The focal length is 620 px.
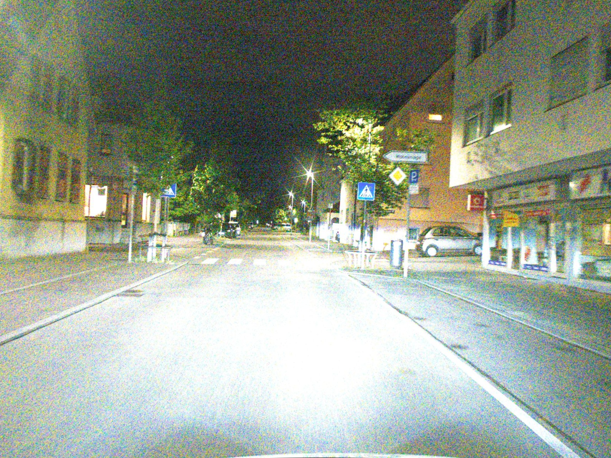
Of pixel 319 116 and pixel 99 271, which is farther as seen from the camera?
pixel 319 116

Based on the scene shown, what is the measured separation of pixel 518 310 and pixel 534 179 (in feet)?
32.0

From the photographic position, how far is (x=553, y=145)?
15714 mm

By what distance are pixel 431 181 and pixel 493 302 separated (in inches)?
1061

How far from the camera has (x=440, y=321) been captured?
1012cm

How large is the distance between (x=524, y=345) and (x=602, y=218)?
944 cm

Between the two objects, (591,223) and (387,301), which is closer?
(387,301)

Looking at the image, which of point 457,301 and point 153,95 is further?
point 153,95

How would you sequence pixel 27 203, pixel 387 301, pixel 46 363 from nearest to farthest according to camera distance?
pixel 46 363 → pixel 387 301 → pixel 27 203

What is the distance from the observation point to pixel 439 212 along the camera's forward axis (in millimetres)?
39183

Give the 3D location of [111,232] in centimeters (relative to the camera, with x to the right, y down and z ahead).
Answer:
(-1183, 18, 3791)

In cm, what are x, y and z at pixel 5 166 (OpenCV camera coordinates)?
(-889, -178, 1851)

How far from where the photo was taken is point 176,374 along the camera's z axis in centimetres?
629

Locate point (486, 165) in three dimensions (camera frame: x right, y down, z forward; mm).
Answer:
(6060, -2023, 20452)

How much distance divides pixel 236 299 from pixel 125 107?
29.2 metres

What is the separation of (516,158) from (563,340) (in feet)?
33.2

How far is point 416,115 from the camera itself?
3919 cm

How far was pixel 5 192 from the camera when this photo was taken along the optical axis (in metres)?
18.6

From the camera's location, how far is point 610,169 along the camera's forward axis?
1539 cm

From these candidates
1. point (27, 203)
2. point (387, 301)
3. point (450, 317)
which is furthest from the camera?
point (27, 203)

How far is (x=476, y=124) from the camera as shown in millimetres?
22140

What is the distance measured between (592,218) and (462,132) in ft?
24.5

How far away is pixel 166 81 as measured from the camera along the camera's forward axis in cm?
2254
